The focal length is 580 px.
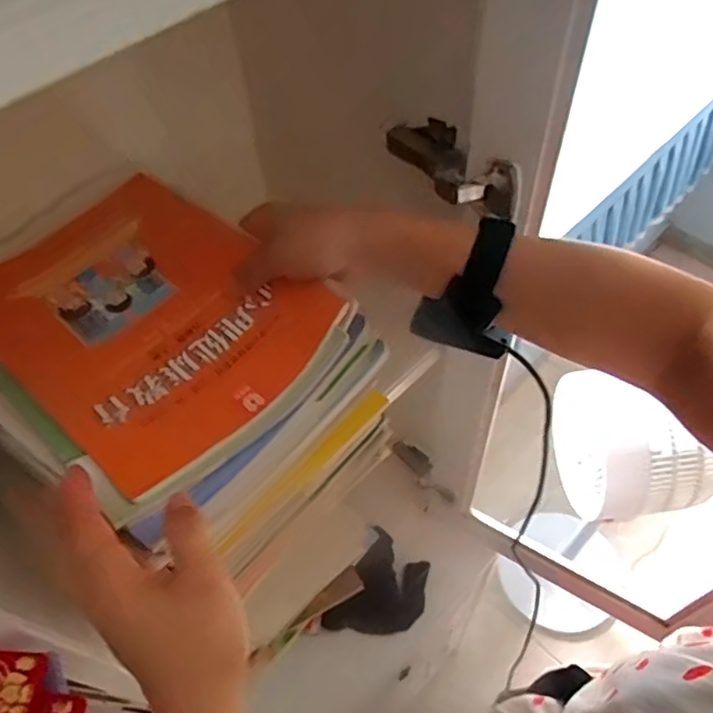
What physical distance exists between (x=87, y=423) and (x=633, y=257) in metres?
0.341

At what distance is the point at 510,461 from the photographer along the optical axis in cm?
114.4

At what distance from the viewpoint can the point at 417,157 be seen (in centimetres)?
44.9

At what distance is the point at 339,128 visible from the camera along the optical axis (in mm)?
488

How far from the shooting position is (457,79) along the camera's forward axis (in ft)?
1.322

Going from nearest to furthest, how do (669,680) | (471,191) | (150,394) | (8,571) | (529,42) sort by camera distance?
(669,680) < (529,42) < (150,394) < (471,191) < (8,571)

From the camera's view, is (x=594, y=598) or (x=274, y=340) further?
(x=594, y=598)

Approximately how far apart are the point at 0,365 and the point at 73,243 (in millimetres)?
130

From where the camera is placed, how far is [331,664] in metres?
1.206

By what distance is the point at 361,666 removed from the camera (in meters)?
1.206

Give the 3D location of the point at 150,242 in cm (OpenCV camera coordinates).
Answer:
(-16.0, -8.6, 47.0)

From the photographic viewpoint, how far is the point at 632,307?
33.6 cm

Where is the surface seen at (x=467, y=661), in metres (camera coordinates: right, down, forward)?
(0.280, 0.776, 1.408)

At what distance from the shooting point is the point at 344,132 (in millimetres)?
488

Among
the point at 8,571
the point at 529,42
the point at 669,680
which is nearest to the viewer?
the point at 669,680

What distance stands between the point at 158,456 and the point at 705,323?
318 mm

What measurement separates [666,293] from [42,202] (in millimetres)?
491

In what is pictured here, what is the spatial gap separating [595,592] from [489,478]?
45.7 cm

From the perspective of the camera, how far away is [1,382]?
1.280ft

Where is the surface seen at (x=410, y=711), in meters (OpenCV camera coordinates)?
(0.115, 0.760, 1.178)

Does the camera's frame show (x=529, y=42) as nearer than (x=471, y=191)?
Yes

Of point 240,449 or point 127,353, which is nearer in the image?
point 240,449
